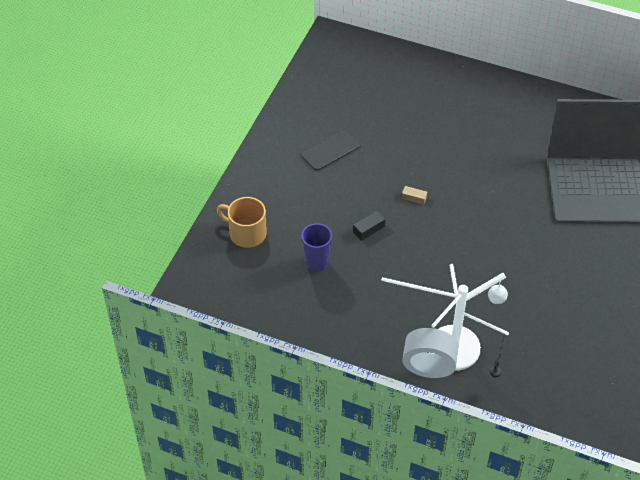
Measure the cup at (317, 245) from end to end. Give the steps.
Real size ≈ 11.1 cm
Edge pixels: (317, 224), (317, 271)
Apparent size = 271 - 224 = 47 px
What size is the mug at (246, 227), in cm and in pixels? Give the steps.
Real size ≈ 11.8 cm
Edge pixels: (237, 199), (253, 246)
Apparent size = sqrt((253 - 237)^2 + (246 - 199)^2) = 50 px
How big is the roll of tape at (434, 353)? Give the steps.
Real size ≈ 10.5 cm
Edge pixels: (404, 348), (456, 357)
Apparent size = sqrt((456 - 404)^2 + (357 - 348)^2) = 53 px
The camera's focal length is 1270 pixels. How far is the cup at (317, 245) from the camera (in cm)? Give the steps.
Depth = focal length * real size / apparent size = 1270 * 11.1 / 47 = 299.9 cm
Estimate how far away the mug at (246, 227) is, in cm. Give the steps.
Depth = focal length * real size / apparent size = 1270 * 11.8 / 50 = 299.7 cm
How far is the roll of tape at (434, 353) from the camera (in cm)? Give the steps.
Depth = focal length * real size / apparent size = 1270 * 10.5 / 53 = 251.6 cm
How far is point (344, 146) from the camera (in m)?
3.18
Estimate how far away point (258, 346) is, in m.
2.58
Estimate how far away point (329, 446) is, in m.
2.79
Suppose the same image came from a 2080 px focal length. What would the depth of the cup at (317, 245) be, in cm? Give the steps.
Depth = focal length * real size / apparent size = 2080 * 11.1 / 47 = 491.2 cm
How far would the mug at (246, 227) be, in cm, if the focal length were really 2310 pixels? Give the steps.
Depth = focal length * real size / apparent size = 2310 * 11.8 / 50 = 545.2 cm
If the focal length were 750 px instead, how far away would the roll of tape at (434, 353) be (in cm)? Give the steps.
Depth = focal length * real size / apparent size = 750 * 10.5 / 53 = 148.6 cm
